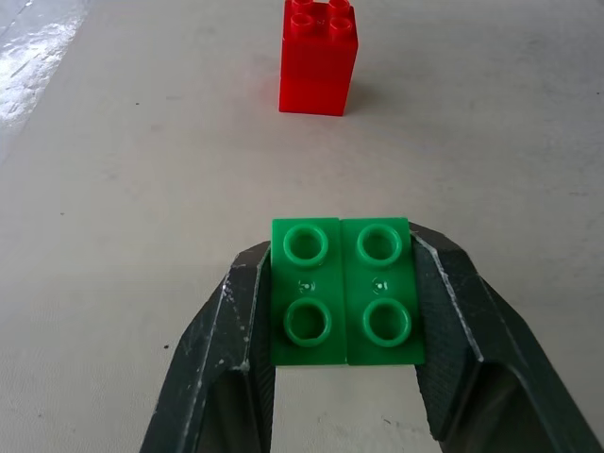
- how much farther the surface at 215,64 is than the surface at 339,30 (mm): 44
- range to the green cube at 349,293 (mm): 83
- the surface at 56,334 observed depth (mm): 117
- sensor-to-surface at 584,35 distance (mm): 229
- d(the green cube at 349,293, the surface at 56,334) (mm): 98
- depth at the surface at 387,264 (mm): 82
